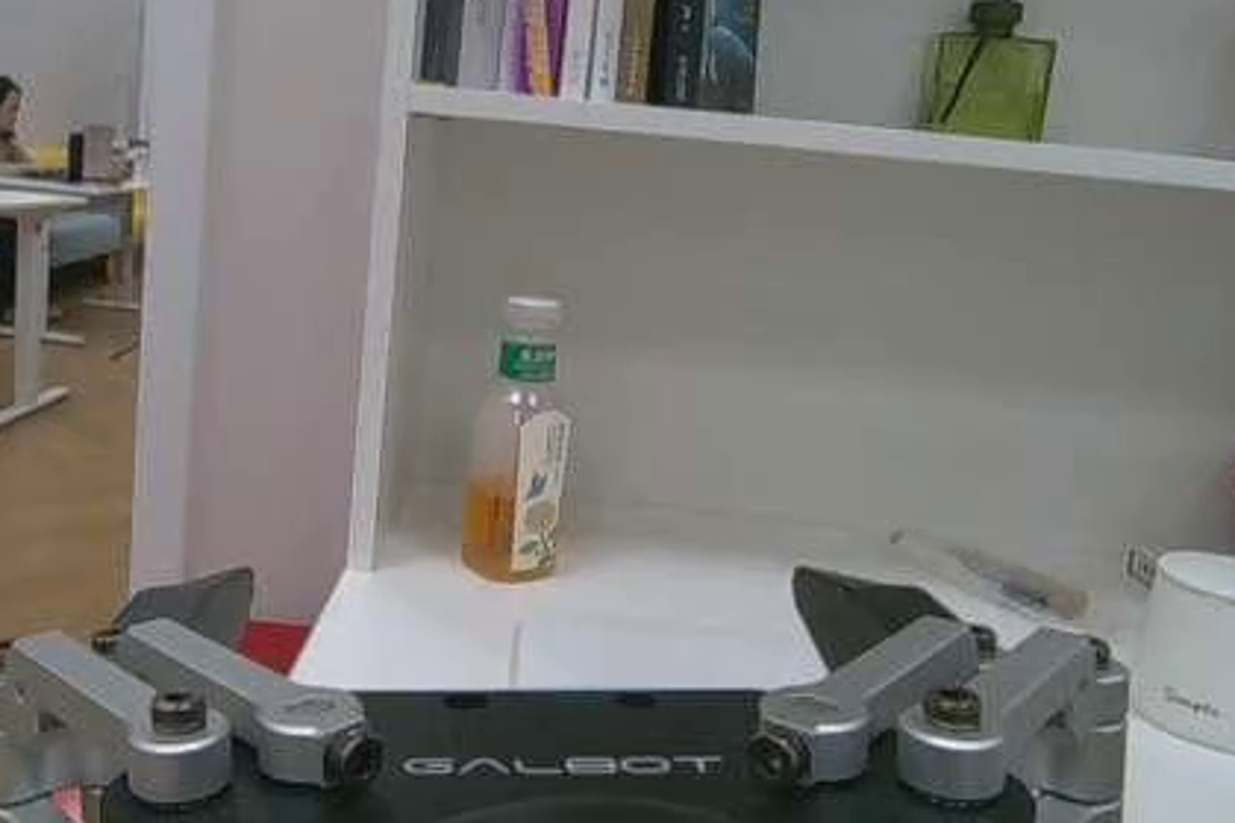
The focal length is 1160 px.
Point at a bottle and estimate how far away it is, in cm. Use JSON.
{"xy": [524, 433], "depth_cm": 78.4}
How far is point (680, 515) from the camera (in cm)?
99.1
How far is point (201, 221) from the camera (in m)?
1.011
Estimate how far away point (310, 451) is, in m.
1.042
